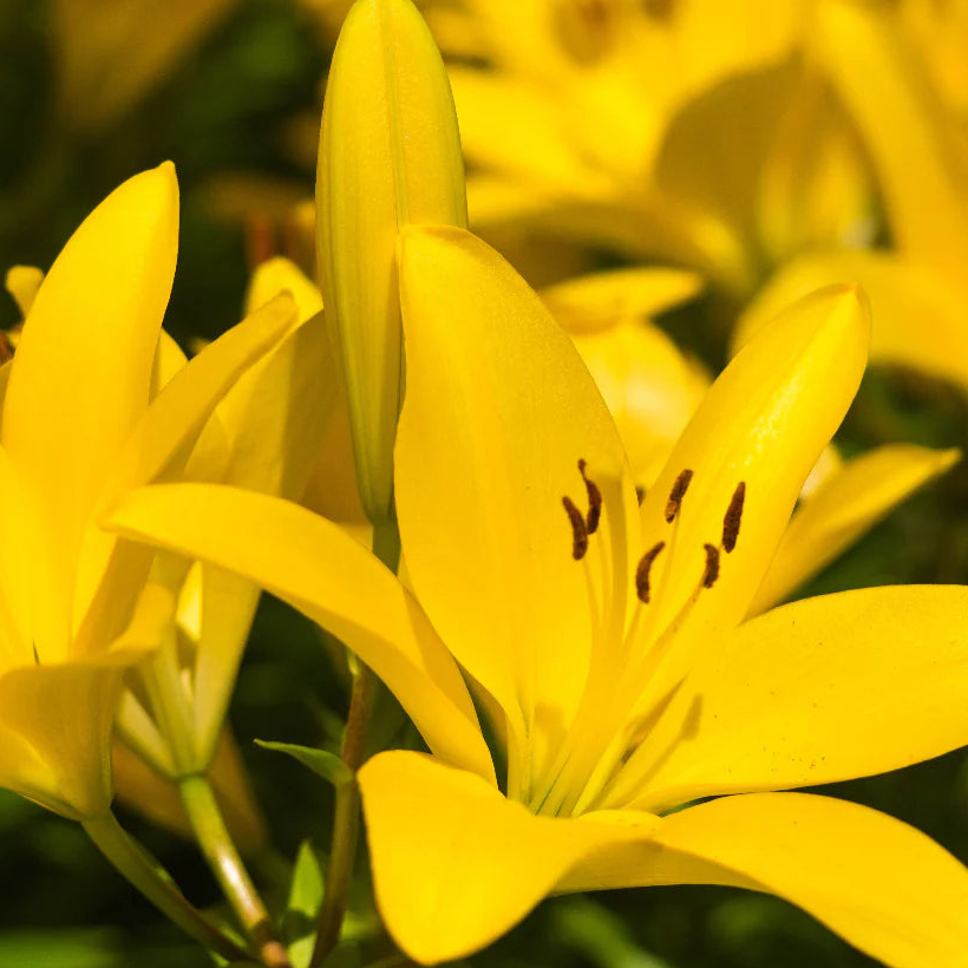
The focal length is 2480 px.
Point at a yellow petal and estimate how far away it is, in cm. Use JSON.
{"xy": [504, 482], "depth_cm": 37.8}
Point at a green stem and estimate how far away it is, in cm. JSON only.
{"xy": [345, 821], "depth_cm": 36.8}
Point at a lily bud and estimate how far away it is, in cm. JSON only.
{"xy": [374, 203], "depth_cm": 36.5}
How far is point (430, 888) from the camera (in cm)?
32.1
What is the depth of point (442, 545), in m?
0.371
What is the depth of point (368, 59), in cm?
36.3
